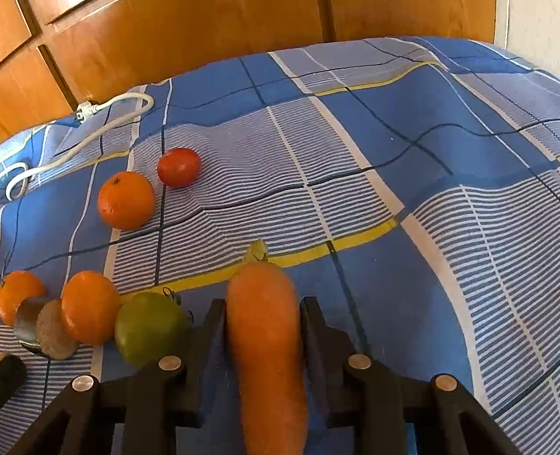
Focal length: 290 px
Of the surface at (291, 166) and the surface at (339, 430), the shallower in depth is the surface at (339, 430).
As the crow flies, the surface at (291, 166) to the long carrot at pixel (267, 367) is 0.13m.
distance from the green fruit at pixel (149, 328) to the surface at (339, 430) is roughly 0.08m
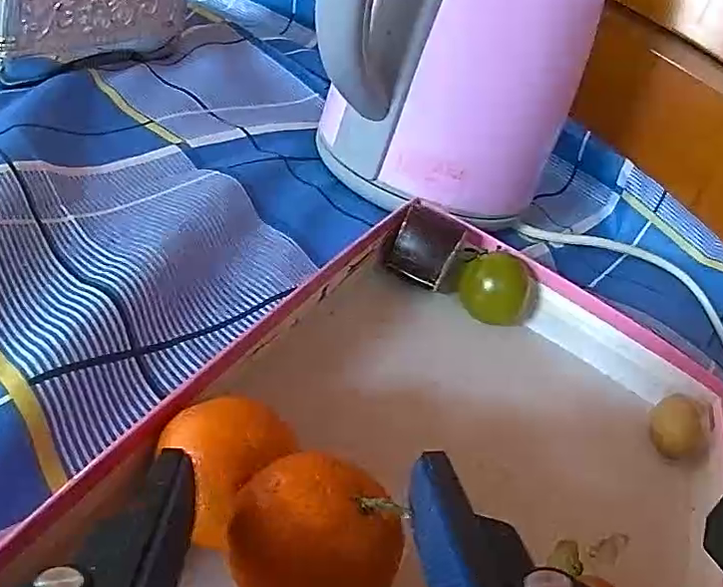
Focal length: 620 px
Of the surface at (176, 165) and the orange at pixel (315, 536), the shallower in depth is the orange at pixel (315, 536).
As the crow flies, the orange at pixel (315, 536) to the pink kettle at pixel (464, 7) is 0.26m.
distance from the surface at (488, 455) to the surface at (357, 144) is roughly 0.19m
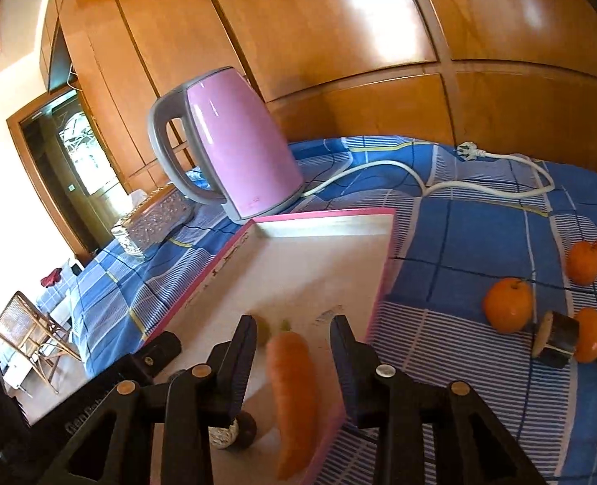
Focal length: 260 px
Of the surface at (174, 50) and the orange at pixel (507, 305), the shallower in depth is the orange at pixel (507, 305).
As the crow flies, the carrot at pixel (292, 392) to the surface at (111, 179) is 4.26m.
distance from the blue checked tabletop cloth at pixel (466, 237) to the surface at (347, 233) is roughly 0.13m
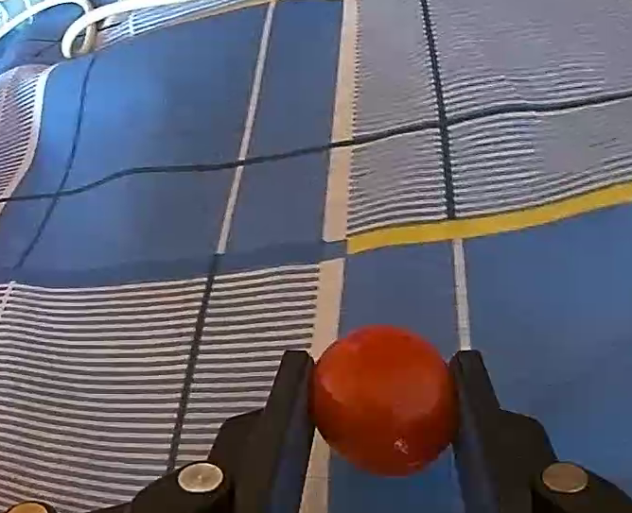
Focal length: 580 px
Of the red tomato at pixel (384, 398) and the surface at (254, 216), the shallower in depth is the red tomato at pixel (384, 398).
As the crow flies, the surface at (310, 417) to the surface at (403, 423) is 0.02m.
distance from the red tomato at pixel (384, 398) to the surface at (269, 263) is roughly 0.09m
